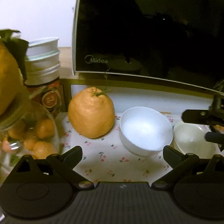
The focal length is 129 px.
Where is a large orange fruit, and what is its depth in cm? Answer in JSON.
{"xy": [91, 113], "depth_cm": 21.2}
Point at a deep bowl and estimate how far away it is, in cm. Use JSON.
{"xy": [145, 130], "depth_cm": 28.4}
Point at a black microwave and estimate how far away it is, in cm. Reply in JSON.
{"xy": [158, 37], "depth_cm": 18.0}
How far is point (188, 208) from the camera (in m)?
0.039
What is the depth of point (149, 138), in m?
0.276
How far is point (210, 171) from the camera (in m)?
0.062
